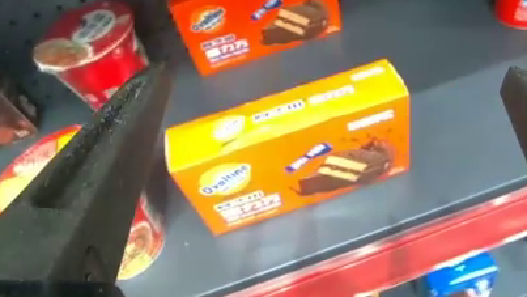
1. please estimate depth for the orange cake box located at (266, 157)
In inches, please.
around 11.9 inches
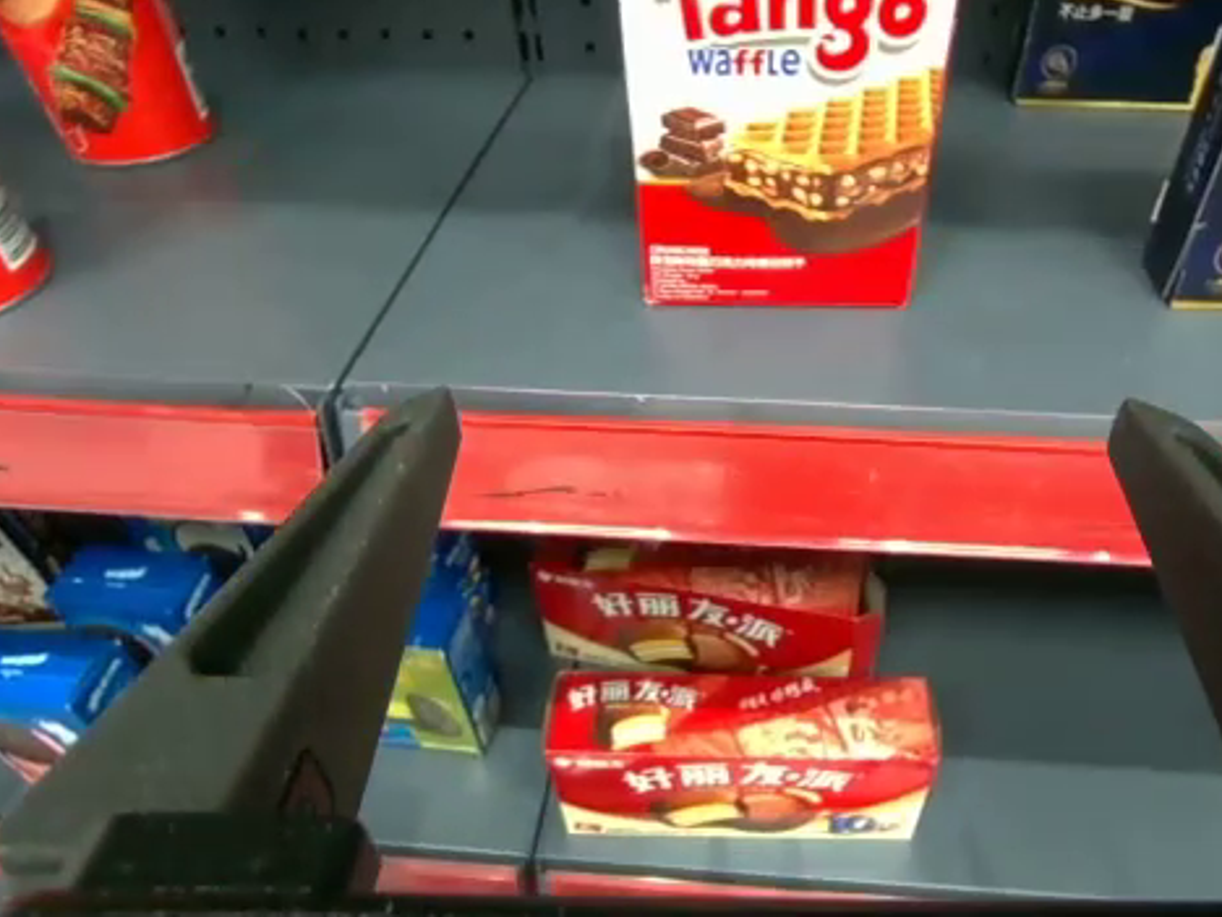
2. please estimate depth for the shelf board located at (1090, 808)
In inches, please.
around 23.8 inches
